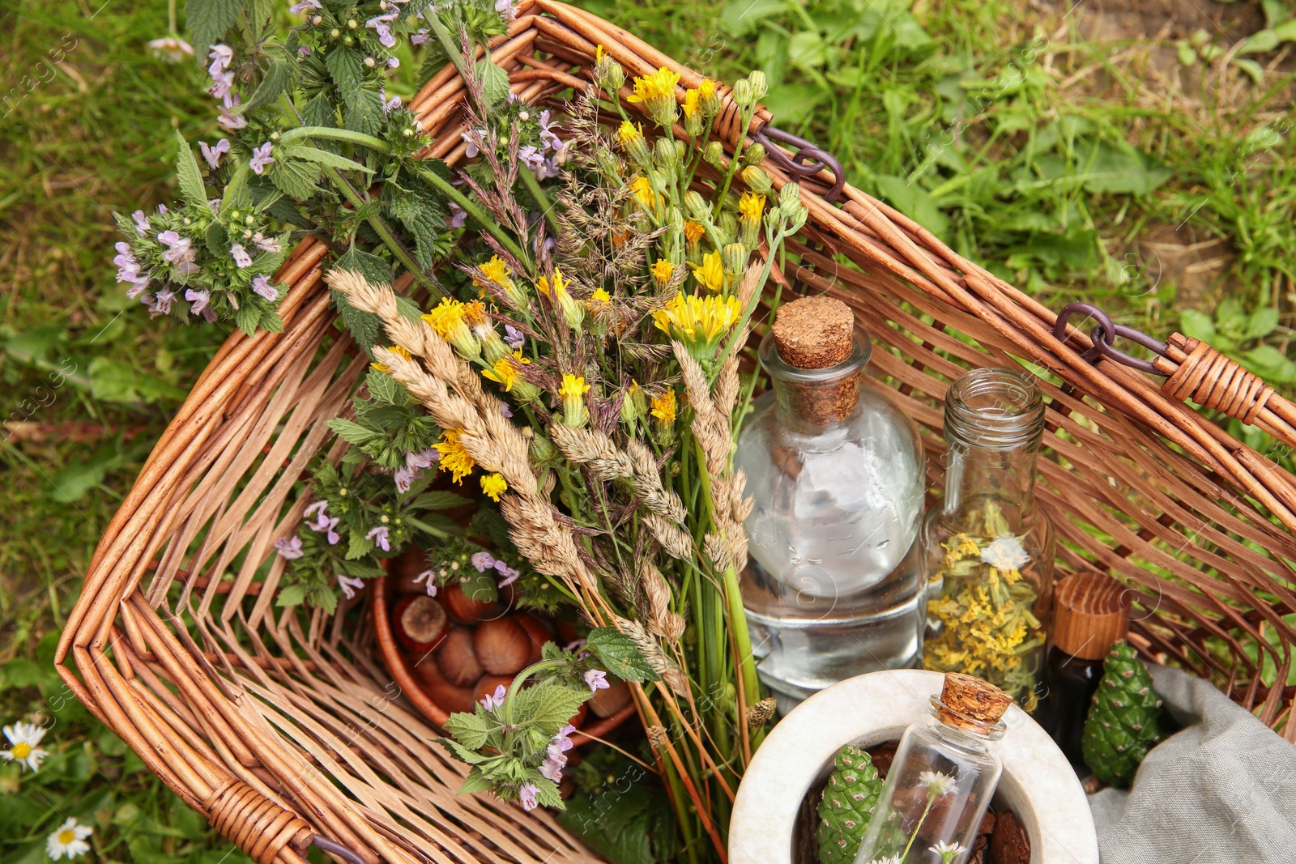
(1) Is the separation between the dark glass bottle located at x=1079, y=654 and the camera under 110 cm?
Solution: yes
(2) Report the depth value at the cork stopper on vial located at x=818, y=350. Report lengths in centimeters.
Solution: 46.1 cm
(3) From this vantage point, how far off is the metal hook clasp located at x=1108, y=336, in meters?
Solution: 0.462 m
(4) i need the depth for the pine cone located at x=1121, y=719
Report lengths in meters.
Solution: 0.500 m
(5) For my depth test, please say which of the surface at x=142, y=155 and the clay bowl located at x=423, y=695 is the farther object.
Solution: the surface at x=142, y=155
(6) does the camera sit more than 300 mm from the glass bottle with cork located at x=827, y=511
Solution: yes
